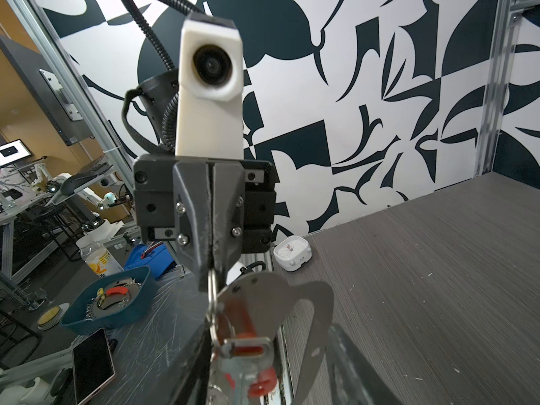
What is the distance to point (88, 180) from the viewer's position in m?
0.625

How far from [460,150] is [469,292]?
1.573ft

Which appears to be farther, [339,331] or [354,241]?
[354,241]

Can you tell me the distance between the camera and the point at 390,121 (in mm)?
658

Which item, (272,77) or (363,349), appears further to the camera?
(272,77)

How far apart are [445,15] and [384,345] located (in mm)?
718

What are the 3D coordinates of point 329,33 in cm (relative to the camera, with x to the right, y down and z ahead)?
(14.2, -37.7, 54.6)

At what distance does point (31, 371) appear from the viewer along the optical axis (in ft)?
1.882

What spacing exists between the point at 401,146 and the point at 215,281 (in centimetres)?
75.5

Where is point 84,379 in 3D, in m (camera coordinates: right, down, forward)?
(-0.409, 0.366, 0.495)

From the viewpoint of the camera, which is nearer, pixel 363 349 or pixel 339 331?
pixel 339 331

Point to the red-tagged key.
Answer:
[246,350]

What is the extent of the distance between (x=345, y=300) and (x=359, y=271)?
8.3 cm

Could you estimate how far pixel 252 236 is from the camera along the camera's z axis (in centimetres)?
17.6

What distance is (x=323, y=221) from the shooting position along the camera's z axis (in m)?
0.781

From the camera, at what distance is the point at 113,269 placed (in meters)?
0.754

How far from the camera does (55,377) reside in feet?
1.774

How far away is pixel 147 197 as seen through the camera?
0.505 feet
